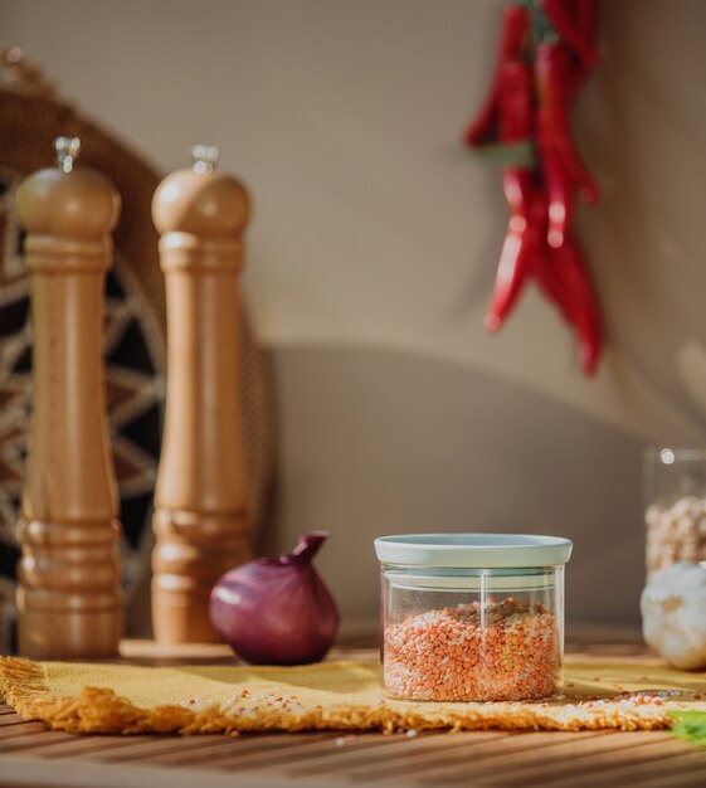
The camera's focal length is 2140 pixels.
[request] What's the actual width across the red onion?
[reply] 7 centimetres
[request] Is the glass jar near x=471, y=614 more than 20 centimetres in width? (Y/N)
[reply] N
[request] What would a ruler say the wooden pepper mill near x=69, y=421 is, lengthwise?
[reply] 31 centimetres
